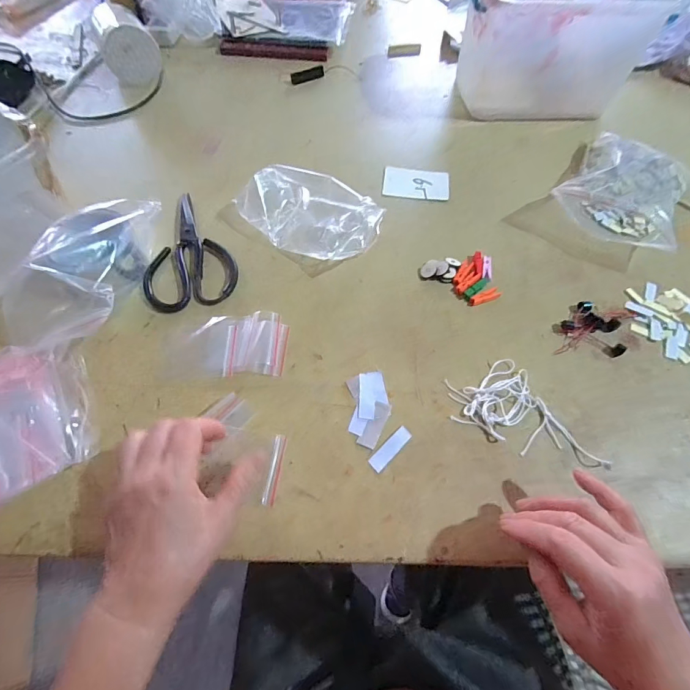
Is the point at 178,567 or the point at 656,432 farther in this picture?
the point at 656,432

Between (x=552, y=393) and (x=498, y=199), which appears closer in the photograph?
(x=552, y=393)

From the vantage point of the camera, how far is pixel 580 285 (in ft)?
1.50

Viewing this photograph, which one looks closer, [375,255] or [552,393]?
[552,393]

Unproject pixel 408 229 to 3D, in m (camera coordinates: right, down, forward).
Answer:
(0.082, -0.149, 0.496)

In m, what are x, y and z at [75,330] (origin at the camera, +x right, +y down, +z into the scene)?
(-0.276, -0.015, 0.394)

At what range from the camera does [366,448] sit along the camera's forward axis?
35.4cm

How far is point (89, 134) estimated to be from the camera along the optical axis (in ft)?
1.98

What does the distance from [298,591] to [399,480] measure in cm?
26.9

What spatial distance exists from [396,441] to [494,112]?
566 millimetres

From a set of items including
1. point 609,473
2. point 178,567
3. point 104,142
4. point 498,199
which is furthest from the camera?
point 104,142

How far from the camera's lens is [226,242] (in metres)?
0.47

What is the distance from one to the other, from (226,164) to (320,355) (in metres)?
0.35

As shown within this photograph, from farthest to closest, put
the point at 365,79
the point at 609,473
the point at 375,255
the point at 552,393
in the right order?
the point at 365,79 → the point at 375,255 → the point at 552,393 → the point at 609,473

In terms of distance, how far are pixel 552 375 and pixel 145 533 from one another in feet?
1.26

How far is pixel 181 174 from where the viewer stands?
553 millimetres

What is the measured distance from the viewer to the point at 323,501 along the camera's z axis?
33.1 cm

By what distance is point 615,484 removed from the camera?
345mm

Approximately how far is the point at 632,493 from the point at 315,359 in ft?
1.03

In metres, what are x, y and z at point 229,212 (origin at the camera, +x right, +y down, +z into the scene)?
(-0.153, -0.175, 0.509)

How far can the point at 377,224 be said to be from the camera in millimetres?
485

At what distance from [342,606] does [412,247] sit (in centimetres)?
45.2

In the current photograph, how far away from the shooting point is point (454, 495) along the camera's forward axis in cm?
33.7
